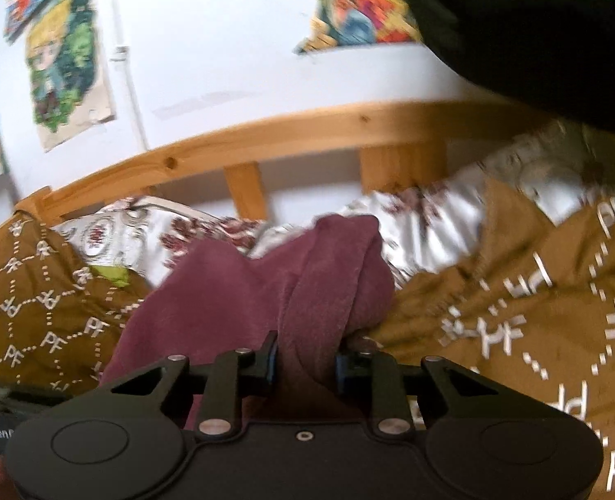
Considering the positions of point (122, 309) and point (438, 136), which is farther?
point (438, 136)

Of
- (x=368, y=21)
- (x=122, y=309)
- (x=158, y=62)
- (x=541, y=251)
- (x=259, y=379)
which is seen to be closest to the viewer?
(x=259, y=379)

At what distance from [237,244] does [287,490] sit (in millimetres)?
369

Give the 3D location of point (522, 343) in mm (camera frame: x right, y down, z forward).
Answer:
(144, 60, 161)

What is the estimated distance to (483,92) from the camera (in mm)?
361

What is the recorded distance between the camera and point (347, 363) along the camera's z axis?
3.52 inches

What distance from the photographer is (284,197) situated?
468 mm

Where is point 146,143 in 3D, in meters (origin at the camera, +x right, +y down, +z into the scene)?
(-0.290, -0.195, 0.477)

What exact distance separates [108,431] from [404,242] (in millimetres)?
293

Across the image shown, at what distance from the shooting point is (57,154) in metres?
0.49

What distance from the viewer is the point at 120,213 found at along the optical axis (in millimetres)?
435

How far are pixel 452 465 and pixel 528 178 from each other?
0.30 meters

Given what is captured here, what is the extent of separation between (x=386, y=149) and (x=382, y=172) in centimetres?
3.3

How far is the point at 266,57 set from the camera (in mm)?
391

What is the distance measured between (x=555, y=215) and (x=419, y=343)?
0.17 metres

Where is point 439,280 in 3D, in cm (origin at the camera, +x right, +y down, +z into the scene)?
(9.0, 2.0, 19.4)

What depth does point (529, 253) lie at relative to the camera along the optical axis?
0.16m

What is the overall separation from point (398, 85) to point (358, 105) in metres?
0.09

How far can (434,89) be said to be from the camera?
379 millimetres

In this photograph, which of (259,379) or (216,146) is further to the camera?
(216,146)

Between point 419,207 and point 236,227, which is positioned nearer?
point 419,207

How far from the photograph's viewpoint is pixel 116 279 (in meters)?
0.36

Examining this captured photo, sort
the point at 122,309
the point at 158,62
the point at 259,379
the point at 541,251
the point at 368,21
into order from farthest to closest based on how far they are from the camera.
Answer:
the point at 158,62 → the point at 368,21 → the point at 122,309 → the point at 541,251 → the point at 259,379
